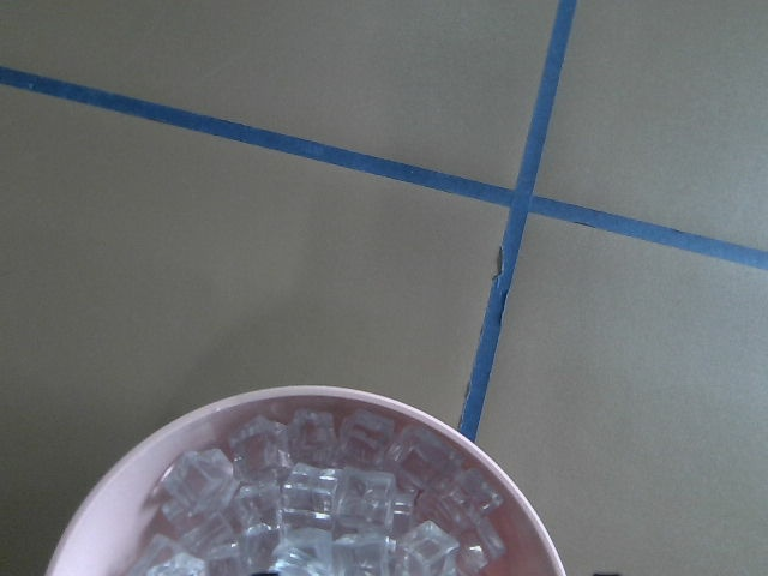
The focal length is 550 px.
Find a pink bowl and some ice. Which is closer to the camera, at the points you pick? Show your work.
Pink bowl: at (115, 521), depth ≈ 22.9 cm
Ice: at (259, 443), depth ≈ 25.4 cm
Depths: 22.9 < 25.4
Answer: pink bowl
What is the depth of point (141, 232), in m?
0.31
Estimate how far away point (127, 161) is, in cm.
31.6
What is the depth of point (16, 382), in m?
0.31
